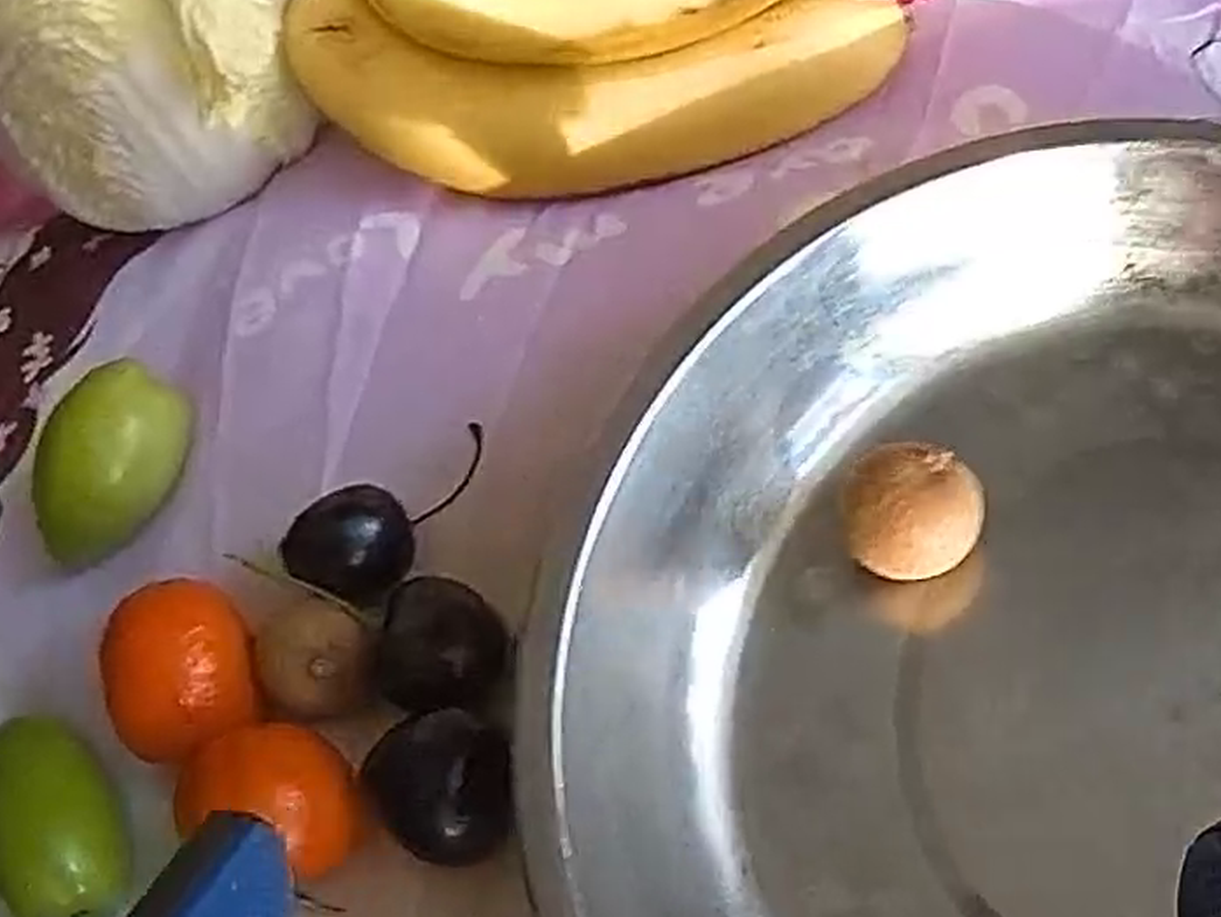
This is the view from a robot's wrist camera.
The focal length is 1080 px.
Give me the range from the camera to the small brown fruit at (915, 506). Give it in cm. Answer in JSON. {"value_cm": 19}
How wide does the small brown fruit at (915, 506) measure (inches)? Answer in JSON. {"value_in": 1}
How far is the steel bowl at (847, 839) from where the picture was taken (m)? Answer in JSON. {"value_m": 0.18}
